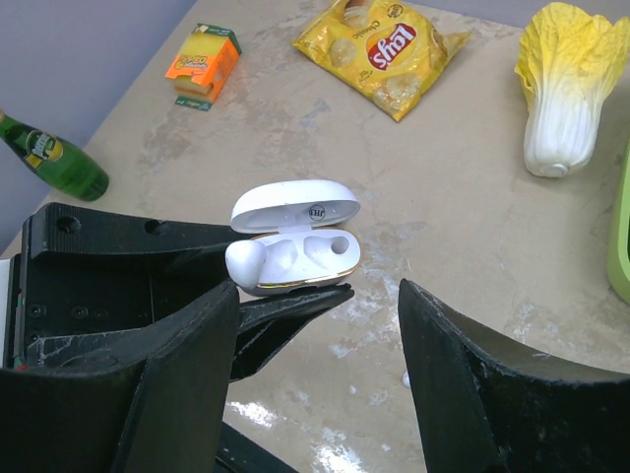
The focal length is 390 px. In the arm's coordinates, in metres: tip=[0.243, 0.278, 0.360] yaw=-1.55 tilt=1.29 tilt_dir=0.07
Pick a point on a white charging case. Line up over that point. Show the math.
White charging case: pixel (316, 253)
Going straight down, the gripper lands at: (327, 301)
Error right in the image ~ -0.002 m
Error up in the image ~ 0.017 m
Image right, in the arm's axes = (cos(yaw), sin(yaw)) = (cos(-1.55), sin(-1.55)) = (0.021, -1.000)
Image up, in the arm's axes = (-sin(yaw), cos(yaw)) = (1.000, 0.021)
Move = error right * image right + error up * image up = -0.002 * (0.021, -1.000) + 0.017 * (1.000, 0.021) = (0.017, 0.002) m
Target = tip + move = (0.243, 0.278) + (0.017, 0.002) = (0.260, 0.280) m
Distance to move = sqrt(0.017**2 + 0.002**2) = 0.017 m
Lined up before moving (within 0.02 m)? 0.017 < 0.02, so yes
